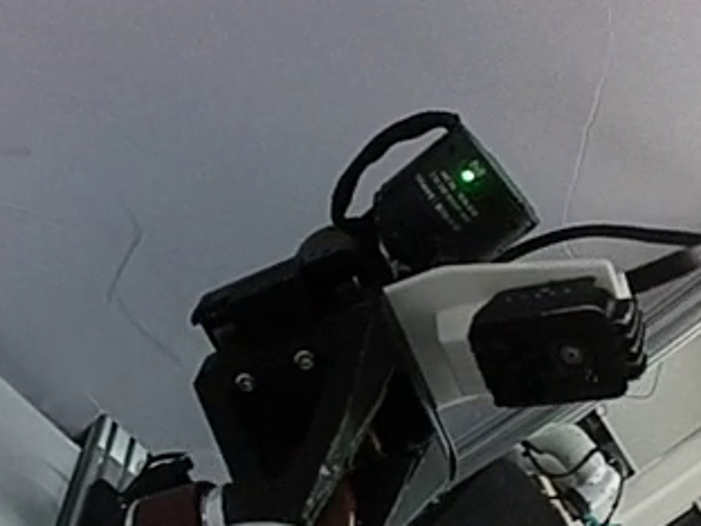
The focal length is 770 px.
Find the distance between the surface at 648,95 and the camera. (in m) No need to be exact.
0.74 m.
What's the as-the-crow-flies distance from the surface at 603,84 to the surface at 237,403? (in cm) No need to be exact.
62 cm.
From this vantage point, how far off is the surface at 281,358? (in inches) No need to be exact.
10 in.
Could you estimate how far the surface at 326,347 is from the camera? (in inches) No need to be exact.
9 in.
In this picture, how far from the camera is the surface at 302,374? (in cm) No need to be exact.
24 cm.
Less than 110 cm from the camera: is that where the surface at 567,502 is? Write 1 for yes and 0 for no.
0
